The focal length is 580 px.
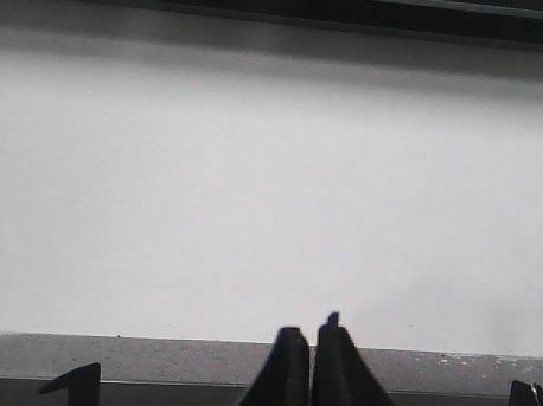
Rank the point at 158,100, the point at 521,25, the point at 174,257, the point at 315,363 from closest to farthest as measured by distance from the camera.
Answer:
the point at 315,363 → the point at 521,25 → the point at 158,100 → the point at 174,257

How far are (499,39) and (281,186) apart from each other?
8.85 inches

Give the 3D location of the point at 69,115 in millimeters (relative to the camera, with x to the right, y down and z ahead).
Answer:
(-174, -76, 523)

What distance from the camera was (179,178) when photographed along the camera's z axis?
0.54 m

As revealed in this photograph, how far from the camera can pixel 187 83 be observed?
0.52m

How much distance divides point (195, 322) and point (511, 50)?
1.284ft

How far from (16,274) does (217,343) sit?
0.644ft

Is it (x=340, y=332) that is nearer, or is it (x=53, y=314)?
(x=340, y=332)

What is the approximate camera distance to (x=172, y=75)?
1.697ft

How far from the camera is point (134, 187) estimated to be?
0.54 meters

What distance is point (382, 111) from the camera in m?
0.53

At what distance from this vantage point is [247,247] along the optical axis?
1.828 feet

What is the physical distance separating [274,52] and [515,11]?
0.20 m

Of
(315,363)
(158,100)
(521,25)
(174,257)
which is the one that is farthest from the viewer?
(174,257)

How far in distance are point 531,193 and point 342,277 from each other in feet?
0.66

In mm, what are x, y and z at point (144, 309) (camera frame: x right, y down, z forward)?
(-121, 102, 570)

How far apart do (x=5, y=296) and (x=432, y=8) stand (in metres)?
0.46

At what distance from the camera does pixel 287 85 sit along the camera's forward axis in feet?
1.71

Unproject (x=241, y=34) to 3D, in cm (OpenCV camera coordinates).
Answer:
(-2.6, -14.6, 51.1)

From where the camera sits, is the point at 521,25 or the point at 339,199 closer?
the point at 521,25

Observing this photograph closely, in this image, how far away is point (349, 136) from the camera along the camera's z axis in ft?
1.75

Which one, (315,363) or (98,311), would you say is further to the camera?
(98,311)

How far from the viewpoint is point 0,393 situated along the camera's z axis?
461mm
